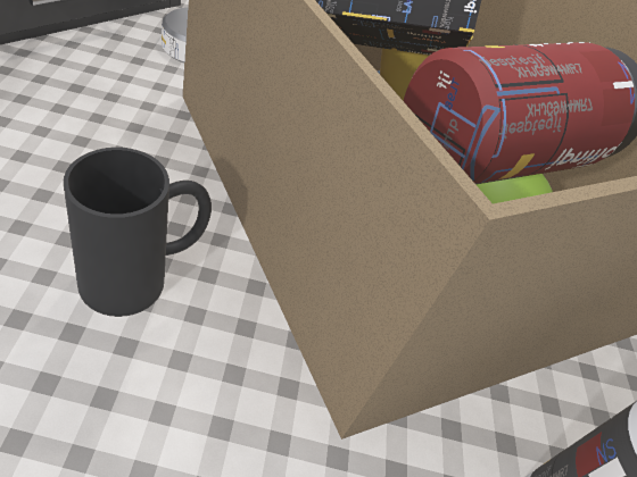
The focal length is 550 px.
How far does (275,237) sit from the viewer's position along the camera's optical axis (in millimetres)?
420

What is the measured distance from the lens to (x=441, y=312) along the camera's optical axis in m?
0.28

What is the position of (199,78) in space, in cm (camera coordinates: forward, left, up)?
(52.3, 11.7, 15.7)

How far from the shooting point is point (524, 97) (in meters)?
0.30

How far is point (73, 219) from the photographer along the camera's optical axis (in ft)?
1.08

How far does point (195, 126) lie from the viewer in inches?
22.14

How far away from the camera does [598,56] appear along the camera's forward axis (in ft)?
1.11

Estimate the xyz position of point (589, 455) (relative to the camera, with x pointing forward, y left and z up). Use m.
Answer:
(0.320, -0.148, -0.119)

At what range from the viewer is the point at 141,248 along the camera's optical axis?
0.35 m

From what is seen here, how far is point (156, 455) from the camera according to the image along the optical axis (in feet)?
1.12

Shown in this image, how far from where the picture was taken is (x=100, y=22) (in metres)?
0.65
